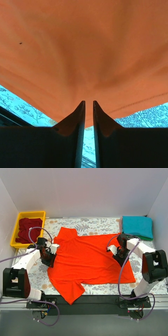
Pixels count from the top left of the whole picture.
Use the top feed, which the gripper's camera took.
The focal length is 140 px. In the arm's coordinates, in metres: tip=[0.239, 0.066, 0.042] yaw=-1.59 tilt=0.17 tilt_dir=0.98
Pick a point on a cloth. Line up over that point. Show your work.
Cloth: at (90, 52)
Spot straight below the gripper: (92, 83)
Error right in the picture ≈ -0.004 m
Error up in the picture ≈ 0.044 m
Picture right, in the arm's axes = (cos(yaw), sin(yaw)) = (cos(-1.59), sin(-1.59)) = (-0.019, -1.000)
Picture up, in the arm's axes = (-sin(yaw), cos(yaw)) = (1.000, -0.019)
Move = error right * picture right + error up * picture up = -0.004 * (-0.019, -1.000) + 0.044 * (1.000, -0.019) = (0.044, 0.003) m
Target = tip + move = (0.239, 0.066) + (0.044, 0.003) = (0.283, 0.069) m
Length of the move = sqrt(0.044^2 + 0.003^2) = 0.044 m
Lined up to begin with (within 0.02 m)? 0.044 >= 0.02, so no
